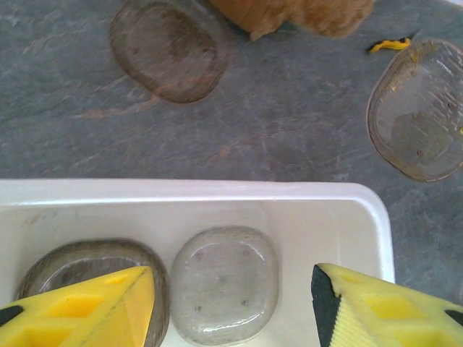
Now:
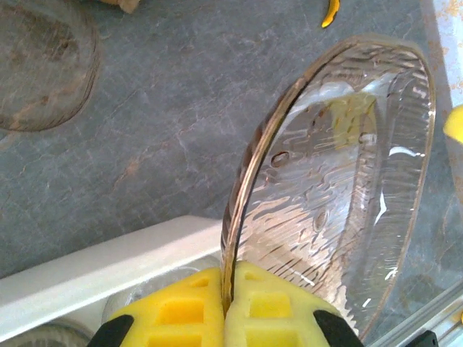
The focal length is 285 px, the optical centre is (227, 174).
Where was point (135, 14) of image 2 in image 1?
[257, 42]
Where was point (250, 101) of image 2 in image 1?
[321, 130]
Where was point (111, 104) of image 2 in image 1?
[223, 100]
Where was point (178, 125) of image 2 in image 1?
[264, 131]
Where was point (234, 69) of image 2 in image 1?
[314, 101]
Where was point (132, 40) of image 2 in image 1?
[249, 59]
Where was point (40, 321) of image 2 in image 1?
[218, 198]
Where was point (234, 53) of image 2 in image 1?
[317, 90]
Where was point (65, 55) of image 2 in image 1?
[203, 57]
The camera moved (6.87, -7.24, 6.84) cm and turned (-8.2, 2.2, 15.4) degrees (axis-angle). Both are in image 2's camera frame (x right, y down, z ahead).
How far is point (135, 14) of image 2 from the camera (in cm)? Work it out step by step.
In image 1: (257, 42)
Lens distortion: small
Without the rotation = (257, 42) rotated by (8.2, -2.2, -15.4) degrees = (203, -13)
Parallax in x = 203 - 135 = 68 px
Pixels from centre = 203 - 227 = -24 px
Depth = (focal length × move right - pixels from centre × move ahead) / parallax = (285 × 6.87 - (-24) × 6.84) / 68 = (1957.95 - (-164.16)) / 68 = 2122.11 / 68 = 31.2 cm
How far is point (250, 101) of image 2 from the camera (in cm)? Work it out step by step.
In image 1: (321, 130)
Lens distortion: small
Without the rotation = (321, 130) rotated by (8.2, -2.2, -15.4) degrees = (292, 65)
Parallax in x = 292 - 250 = 42 px
Pixels from centre = 292 - 227 = 65 px
Depth = (focal length × move right - pixels from centre × move ahead) / parallax = (285 × 6.87 - 65 × 6.84) / 42 = (1957.95 - 444.6) / 42 = 1513.35 / 42 = 36.0 cm
